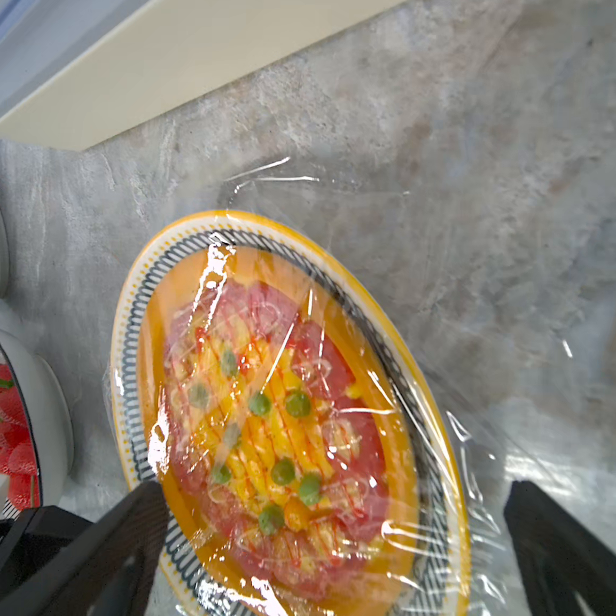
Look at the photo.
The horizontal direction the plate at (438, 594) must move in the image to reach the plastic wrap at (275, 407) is left.
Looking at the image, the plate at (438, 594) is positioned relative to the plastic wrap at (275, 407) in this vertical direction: down.
